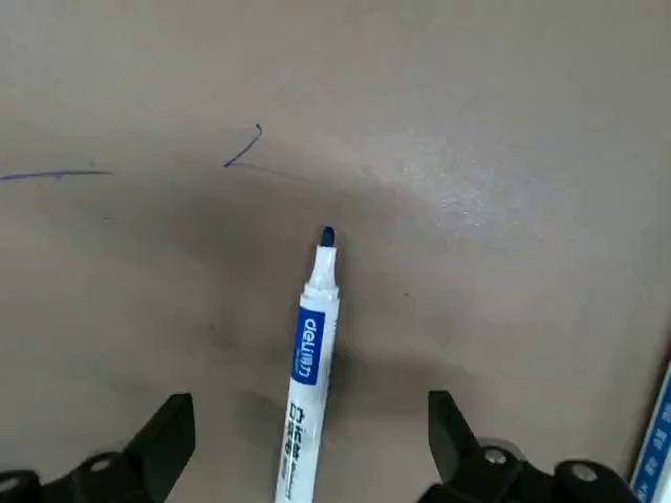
> The marker at (318, 308) is the target. How far do I shift sideways and vertically to align? Use a full sentence.
The lateral and vertical move bringing the gripper in line with the marker at (318, 308) is 0.002 meters to the right and 0.035 meters up.
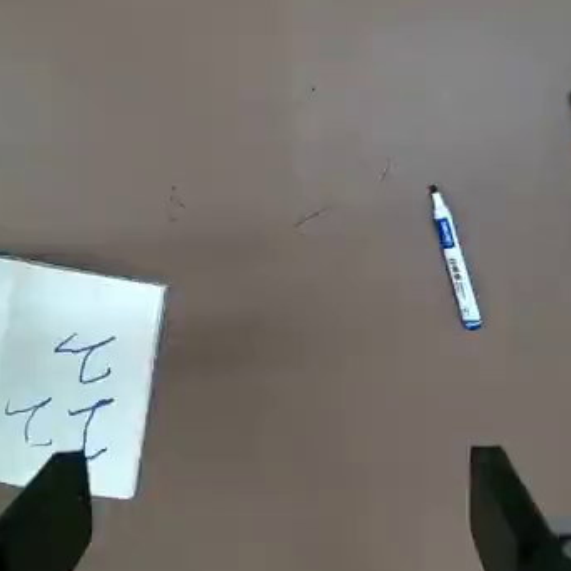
> The marker is the target. How far do I shift sideways and vertically to align? Use a full sentence.
The lateral and vertical move bringing the gripper in line with the marker is 0.116 meters to the right and 0.012 meters up.
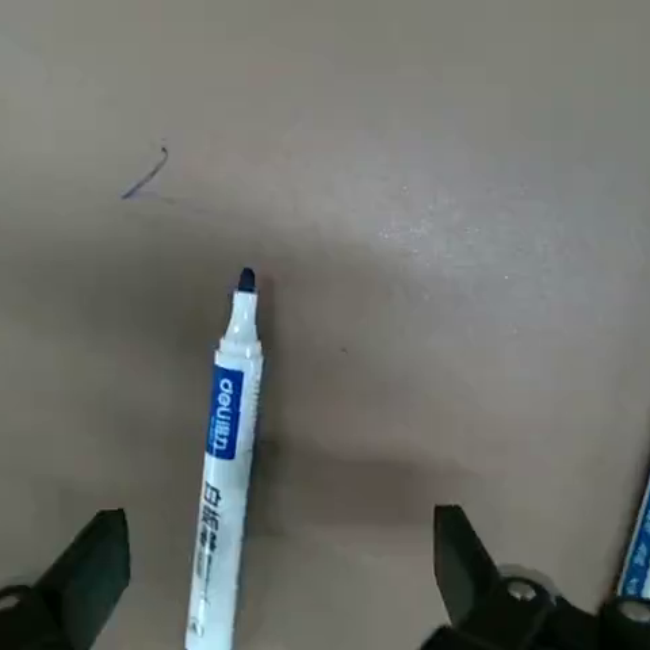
> The marker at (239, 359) is the target. How far do I shift sideways and vertically to align? Use a full sentence.
The lateral and vertical move bringing the gripper in line with the marker is 0.014 meters to the left and 0.044 meters up.
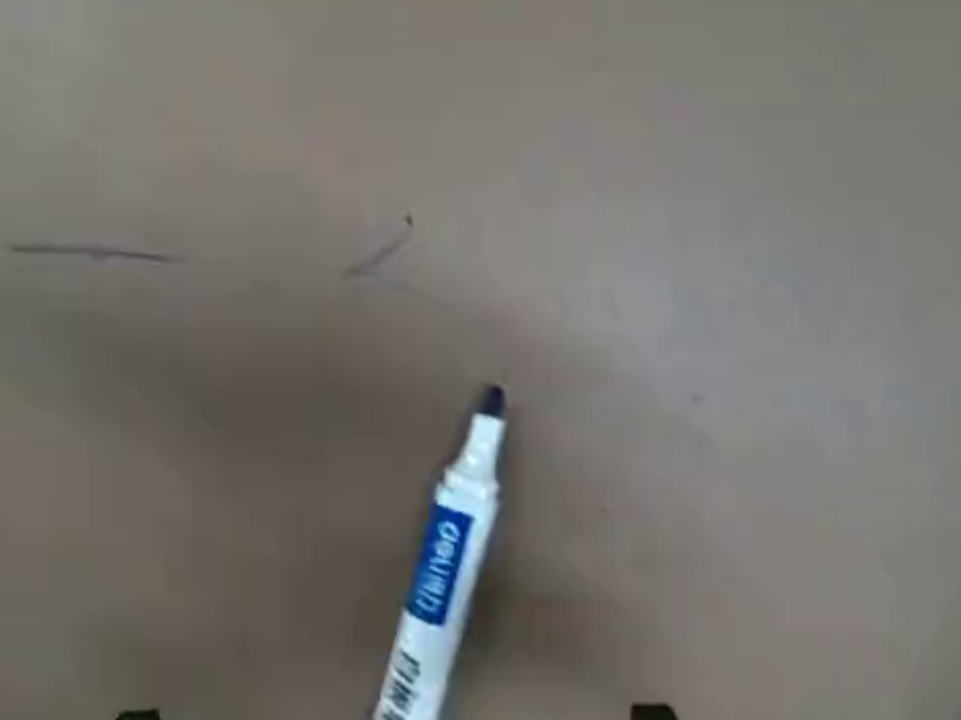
> The marker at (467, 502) is the target. How far do I shift sideways and vertically to align? Use a full sentence.
The lateral and vertical move bringing the gripper in line with the marker is 0.013 meters to the right and 0.035 meters up.
